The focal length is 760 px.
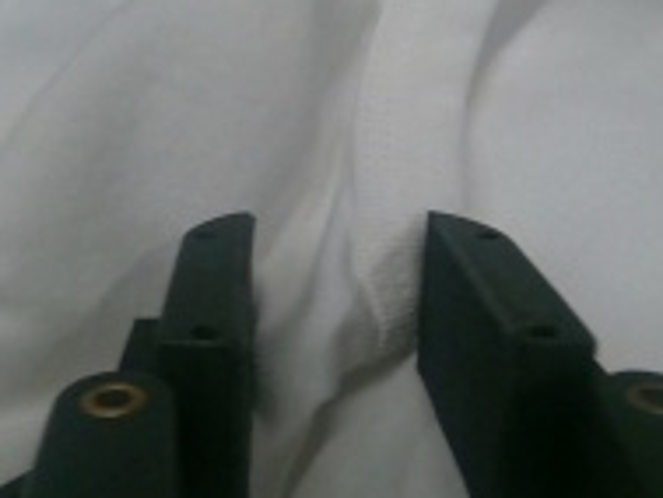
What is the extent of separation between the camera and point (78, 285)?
0.318ft

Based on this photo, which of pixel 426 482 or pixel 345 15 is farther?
pixel 345 15

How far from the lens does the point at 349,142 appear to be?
10.9 centimetres

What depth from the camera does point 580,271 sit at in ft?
0.34

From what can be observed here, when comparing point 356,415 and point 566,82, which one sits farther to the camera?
point 566,82

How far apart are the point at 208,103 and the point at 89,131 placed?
0.02m

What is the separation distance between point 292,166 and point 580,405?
2.11 inches

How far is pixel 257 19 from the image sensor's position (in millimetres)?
113

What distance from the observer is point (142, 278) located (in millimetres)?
99

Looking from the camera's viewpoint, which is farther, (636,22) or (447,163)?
(636,22)

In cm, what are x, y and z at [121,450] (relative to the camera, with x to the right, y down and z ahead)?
(-1.7, 1.6, 6.1)

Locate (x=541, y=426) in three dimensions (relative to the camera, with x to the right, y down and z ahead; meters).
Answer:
(0.019, 0.017, 0.074)

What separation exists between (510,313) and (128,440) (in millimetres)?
38

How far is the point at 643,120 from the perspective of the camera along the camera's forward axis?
116 millimetres

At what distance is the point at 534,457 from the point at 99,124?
6.9 cm

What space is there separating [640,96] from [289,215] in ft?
0.19

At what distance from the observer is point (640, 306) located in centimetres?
10.1

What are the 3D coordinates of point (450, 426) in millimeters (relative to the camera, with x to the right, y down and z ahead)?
(13, 19, 86)

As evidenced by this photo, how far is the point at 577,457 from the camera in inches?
2.89

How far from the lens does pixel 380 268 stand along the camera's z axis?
9.8cm

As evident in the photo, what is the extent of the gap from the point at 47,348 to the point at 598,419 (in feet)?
0.21
